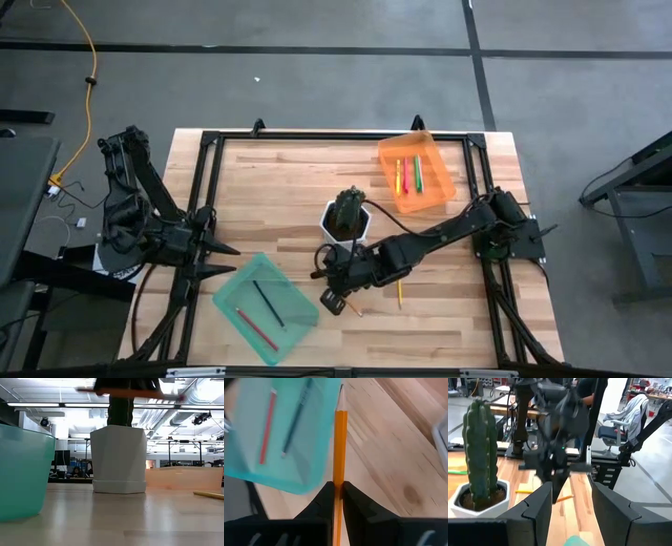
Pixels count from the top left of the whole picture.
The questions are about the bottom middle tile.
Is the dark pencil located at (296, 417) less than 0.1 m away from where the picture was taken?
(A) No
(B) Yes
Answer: (A)
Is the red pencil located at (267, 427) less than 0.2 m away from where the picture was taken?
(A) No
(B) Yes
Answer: (A)
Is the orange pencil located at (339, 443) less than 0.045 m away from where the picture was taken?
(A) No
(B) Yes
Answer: (A)
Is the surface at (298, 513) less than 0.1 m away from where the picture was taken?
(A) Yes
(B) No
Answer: (B)
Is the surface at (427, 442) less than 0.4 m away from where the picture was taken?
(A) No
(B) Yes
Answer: (B)
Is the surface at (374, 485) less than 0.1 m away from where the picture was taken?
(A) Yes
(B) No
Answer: (B)
